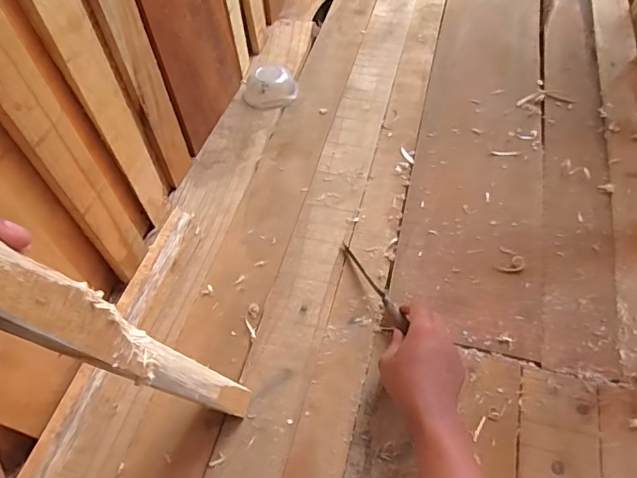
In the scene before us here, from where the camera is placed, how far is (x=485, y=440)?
541mm

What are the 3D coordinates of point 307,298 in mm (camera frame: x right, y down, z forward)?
(-15, 81, 643)

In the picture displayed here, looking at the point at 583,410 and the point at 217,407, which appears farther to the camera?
the point at 583,410

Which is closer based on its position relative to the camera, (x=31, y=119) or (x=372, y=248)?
(x=31, y=119)

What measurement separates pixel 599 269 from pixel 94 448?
26.49 inches

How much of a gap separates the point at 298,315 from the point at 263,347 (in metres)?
0.06

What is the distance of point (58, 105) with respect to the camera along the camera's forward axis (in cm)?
47.2

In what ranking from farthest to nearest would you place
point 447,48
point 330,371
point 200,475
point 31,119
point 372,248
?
point 447,48 > point 372,248 > point 330,371 > point 200,475 > point 31,119

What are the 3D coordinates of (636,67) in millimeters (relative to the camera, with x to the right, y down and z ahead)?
(579, -312, 890)

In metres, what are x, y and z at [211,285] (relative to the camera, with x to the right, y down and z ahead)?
(-0.149, 0.064, 0.652)

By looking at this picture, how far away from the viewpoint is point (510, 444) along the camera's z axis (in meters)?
0.54

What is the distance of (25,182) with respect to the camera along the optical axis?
1.541ft

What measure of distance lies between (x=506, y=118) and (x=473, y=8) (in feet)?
1.19

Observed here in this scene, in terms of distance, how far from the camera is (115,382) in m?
0.56

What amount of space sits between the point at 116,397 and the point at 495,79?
0.81 metres

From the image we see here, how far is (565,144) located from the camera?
77.6 cm

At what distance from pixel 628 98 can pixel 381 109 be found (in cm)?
42.2

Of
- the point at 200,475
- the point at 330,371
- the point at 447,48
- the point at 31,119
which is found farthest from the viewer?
the point at 447,48

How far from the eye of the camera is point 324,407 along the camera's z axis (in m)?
0.56

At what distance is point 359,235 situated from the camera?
0.70 metres

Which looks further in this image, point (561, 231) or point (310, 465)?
point (561, 231)

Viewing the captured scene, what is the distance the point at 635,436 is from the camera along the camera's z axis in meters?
0.54

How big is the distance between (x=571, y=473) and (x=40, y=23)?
2.314ft
